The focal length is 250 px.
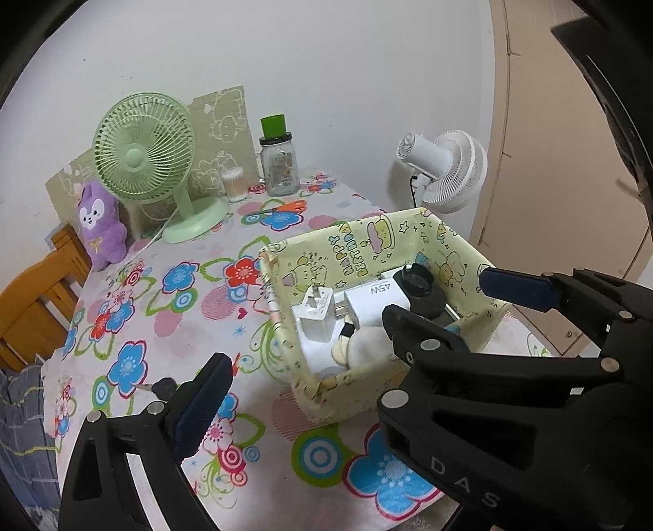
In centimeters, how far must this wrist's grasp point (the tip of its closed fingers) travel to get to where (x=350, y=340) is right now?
10.1

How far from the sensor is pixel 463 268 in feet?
0.74

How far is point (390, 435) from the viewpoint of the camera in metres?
0.06

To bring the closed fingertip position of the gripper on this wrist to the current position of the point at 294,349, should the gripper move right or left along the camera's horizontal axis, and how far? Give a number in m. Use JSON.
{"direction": "left", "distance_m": 0.023}

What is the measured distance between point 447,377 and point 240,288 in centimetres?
31.8

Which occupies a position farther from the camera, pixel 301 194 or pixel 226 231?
pixel 301 194

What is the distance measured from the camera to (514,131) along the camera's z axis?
704mm

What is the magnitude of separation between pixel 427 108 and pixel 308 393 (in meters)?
0.96

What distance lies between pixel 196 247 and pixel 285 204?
0.680 feet

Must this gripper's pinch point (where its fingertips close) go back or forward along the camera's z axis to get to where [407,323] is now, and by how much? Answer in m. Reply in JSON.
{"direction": "back", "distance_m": 0.029}

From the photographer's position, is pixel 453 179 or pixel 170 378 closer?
pixel 170 378

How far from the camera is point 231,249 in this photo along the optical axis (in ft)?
1.35

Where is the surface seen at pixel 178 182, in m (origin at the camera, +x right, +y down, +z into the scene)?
(-0.275, -0.187, 0.369)

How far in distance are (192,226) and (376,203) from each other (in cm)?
63.9

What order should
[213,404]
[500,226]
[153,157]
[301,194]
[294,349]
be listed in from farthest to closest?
1. [500,226]
2. [301,194]
3. [153,157]
4. [294,349]
5. [213,404]

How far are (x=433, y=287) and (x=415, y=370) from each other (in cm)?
21.3

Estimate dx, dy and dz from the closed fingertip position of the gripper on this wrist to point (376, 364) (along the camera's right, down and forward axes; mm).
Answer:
(28, 12, 11)

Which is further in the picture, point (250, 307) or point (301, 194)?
point (301, 194)

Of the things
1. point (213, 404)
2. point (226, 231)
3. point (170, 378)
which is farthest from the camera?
point (226, 231)

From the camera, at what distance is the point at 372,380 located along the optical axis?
14.0 cm

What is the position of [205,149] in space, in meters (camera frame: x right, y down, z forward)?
(-0.307, -0.339, 0.503)

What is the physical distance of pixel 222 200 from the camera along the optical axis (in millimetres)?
536

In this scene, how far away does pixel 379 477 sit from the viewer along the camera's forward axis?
0.17 meters

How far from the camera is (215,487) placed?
0.16 metres

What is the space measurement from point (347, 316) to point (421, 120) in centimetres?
81.9

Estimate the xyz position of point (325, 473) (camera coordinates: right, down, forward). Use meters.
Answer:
(-0.003, 0.161, 0.173)

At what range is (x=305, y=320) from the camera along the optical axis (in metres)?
0.23
